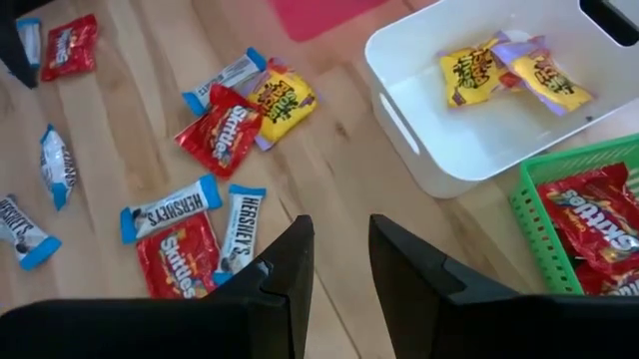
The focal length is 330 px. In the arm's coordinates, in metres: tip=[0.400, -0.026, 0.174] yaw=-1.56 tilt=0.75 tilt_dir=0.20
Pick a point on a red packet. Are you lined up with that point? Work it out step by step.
Red packet: pixel (589, 203)
Spot straight below the gripper: (366, 274)
Gap right in the image ≈ 0.170 m
Gap up in the image ≈ 0.047 m
Image right, in the arm's axes = (cos(yaw), sin(yaw)) = (cos(-1.56), sin(-1.56)) = (0.011, -1.000)
Image up, in the arm's axes = (-sin(yaw), cos(yaw)) = (1.000, 0.011)
Move = gap right * image right + gap up * image up = 0.170 * (0.011, -1.000) + 0.047 * (1.000, 0.011) = (0.049, -0.169) m
Target = tip + move = (0.400, -0.026) + (0.049, -0.169) = (0.449, -0.195) m
Distance to move = sqrt(0.049^2 + (-0.169)^2) = 0.176 m
Lined up (within 0.02 m)? 0.176 >= 0.02, so no
